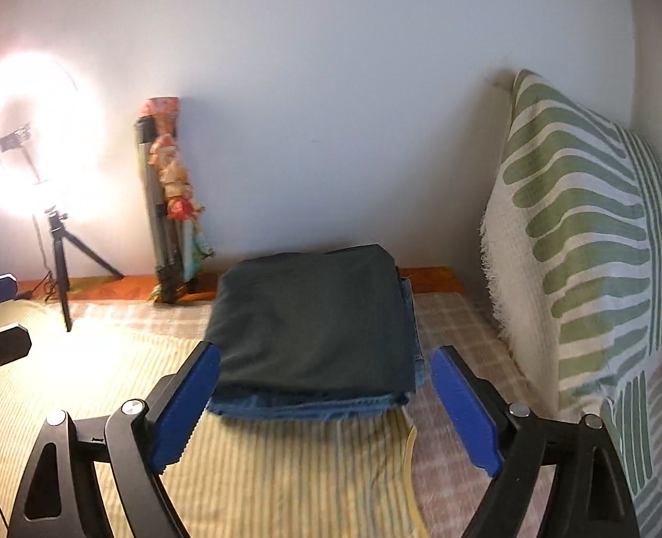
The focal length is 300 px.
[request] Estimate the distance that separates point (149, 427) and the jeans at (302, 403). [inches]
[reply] 9.7 in
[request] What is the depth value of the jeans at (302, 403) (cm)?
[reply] 28.7 cm
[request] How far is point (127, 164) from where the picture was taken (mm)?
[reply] 383 mm
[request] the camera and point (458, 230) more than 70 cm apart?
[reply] nope
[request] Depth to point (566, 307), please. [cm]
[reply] 32.1 cm
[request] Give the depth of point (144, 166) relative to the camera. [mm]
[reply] 348 mm
